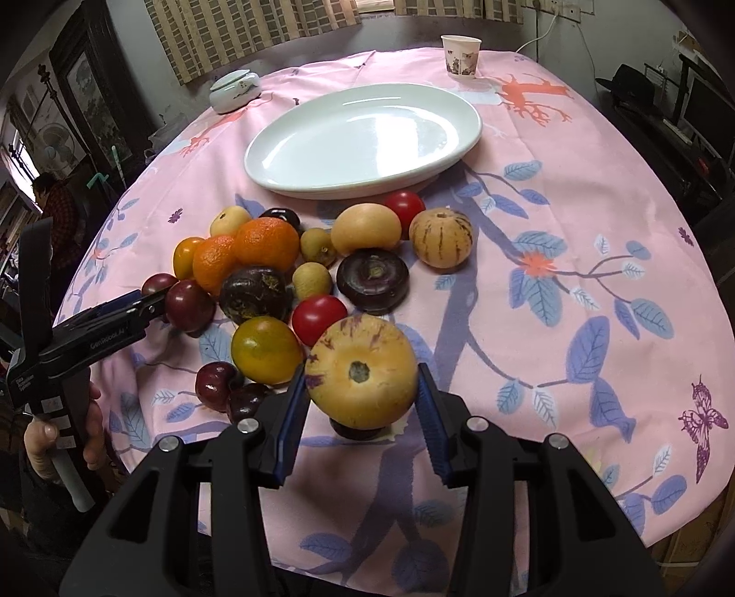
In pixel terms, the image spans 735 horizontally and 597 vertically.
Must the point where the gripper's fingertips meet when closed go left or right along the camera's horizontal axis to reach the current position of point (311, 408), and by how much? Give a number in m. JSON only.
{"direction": "left", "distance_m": 0.030}

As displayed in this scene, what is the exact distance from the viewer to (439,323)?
0.161 metres

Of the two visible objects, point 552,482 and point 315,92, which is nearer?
point 552,482

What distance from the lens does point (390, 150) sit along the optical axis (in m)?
0.256

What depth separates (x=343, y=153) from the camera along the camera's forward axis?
26.9 centimetres

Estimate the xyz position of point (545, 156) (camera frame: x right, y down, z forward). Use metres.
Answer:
(0.181, -0.144, 0.213)

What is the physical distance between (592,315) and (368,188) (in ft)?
0.595

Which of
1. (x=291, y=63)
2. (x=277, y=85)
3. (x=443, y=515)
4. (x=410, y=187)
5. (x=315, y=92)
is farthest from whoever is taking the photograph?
(x=291, y=63)

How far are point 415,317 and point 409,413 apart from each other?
0.189 ft

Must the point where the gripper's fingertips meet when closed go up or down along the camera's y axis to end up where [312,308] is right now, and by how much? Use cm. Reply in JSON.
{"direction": "up", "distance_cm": 3.2}

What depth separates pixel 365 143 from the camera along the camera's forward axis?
0.892 feet

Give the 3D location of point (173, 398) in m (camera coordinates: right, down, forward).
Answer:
(-0.128, 0.066, 0.150)

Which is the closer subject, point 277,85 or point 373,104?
point 373,104

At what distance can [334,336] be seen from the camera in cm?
11.4

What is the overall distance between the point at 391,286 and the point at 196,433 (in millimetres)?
145

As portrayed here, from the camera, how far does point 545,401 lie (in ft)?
0.399

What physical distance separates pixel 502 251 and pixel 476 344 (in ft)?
0.235

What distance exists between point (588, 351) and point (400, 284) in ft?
0.406

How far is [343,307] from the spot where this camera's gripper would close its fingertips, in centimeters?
4.6

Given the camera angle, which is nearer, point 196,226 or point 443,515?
point 443,515

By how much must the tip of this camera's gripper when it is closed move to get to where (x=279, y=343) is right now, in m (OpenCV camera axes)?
(-0.046, -0.014, 0.015)

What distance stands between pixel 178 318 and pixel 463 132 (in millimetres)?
305

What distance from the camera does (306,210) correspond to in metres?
0.238

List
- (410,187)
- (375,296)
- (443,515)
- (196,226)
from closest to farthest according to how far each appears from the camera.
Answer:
(443,515) < (375,296) < (410,187) < (196,226)

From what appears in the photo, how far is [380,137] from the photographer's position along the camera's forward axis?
0.896 ft

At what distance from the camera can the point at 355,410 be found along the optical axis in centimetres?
10.1

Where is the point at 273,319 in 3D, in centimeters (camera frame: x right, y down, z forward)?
(-5.1, 1.1, 15.2)
